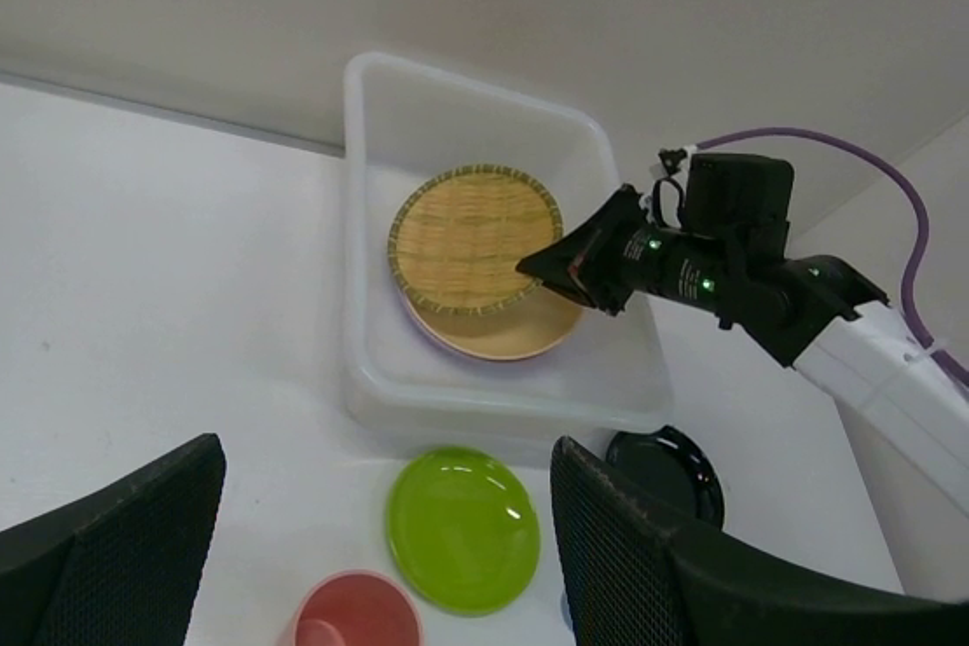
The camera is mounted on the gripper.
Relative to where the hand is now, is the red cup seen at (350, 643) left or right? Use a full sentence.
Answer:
From the hand's current position, the red cup seen at (350, 643) is to the left.
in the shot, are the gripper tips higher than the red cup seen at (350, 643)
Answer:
Yes.
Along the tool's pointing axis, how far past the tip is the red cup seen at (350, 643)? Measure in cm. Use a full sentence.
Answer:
The axial distance from the jaws to the red cup seen at (350, 643) is 8.4 cm.
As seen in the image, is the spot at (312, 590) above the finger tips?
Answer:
No.
